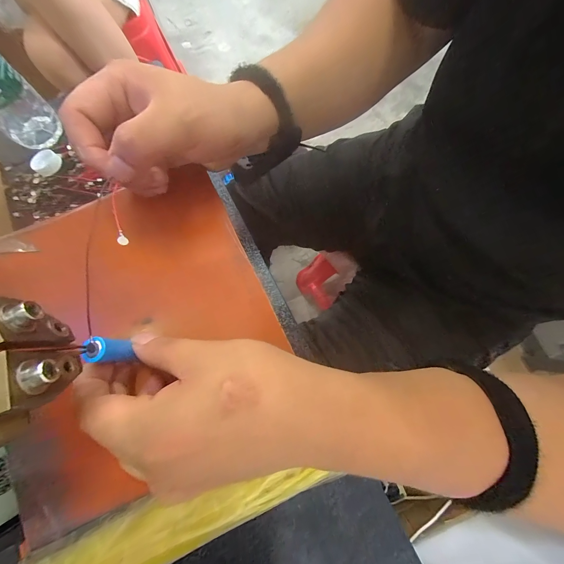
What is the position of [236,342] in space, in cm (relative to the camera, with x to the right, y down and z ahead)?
(-2.7, 3.5, 15.4)

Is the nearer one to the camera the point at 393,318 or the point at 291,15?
the point at 393,318

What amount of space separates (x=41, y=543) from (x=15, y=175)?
398 mm

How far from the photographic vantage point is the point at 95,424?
12.1 cm

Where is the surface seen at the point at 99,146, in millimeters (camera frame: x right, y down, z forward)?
(-110, -82, 159)

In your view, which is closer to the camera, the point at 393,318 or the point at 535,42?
the point at 535,42

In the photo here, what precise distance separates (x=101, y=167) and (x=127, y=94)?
0.045 meters

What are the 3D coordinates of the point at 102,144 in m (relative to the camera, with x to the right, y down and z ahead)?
(-0.109, -0.084, 0.161)

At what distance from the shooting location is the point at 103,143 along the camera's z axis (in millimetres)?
161

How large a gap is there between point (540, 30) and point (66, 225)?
46.6cm

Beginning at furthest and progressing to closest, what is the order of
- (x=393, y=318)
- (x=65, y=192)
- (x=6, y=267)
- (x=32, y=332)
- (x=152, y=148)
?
(x=393, y=318), (x=65, y=192), (x=6, y=267), (x=152, y=148), (x=32, y=332)

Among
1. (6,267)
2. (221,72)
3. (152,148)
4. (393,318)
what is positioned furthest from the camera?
(221,72)

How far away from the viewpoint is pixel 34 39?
0.544m

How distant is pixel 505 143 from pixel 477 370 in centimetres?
29.2

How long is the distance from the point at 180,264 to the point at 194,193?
60mm

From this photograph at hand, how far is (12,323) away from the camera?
10.1 cm

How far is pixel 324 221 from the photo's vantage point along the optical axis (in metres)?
0.508

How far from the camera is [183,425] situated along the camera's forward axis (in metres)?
0.119

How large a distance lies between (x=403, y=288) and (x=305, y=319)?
24.36 inches

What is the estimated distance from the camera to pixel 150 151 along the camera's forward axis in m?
0.150

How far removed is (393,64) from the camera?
270 millimetres

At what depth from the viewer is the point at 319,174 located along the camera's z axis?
0.471 m

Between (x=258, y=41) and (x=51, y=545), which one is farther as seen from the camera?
(x=258, y=41)
